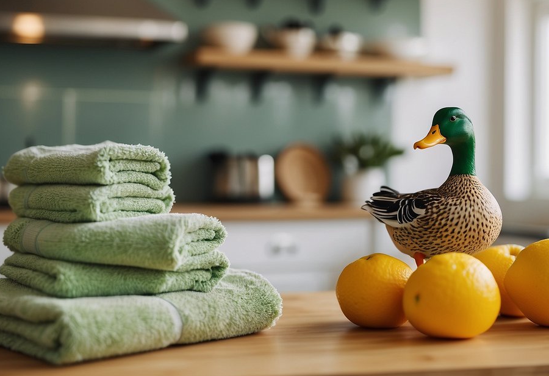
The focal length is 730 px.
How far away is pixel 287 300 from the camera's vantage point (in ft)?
3.53

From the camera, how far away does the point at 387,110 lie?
3.81m

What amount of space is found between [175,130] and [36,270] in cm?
273

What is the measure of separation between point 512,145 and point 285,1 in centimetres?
144

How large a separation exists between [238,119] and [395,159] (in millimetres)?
865

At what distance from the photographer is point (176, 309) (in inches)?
29.3

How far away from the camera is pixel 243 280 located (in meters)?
0.85

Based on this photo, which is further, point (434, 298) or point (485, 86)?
point (485, 86)

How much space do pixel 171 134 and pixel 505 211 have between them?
1850 mm

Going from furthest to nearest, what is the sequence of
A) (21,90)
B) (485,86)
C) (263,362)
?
(485,86) → (21,90) → (263,362)

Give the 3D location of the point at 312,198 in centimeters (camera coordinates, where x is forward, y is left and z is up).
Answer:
(355, -19, -5)

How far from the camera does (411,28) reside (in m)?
3.84

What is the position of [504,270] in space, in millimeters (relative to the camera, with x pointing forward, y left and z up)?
(914, -290, -105)

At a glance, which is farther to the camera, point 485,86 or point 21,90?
point 485,86

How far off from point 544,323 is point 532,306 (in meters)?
0.03

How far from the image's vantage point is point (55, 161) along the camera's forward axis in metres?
0.82

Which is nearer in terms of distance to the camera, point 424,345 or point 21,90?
point 424,345

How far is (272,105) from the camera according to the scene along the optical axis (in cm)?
363

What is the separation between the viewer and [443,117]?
90 centimetres

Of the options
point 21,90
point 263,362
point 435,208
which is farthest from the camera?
point 21,90

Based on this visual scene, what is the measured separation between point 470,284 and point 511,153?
3.30 metres

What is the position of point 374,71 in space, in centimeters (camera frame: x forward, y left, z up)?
(346, -48, 56)

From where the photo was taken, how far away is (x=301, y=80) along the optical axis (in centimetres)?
367
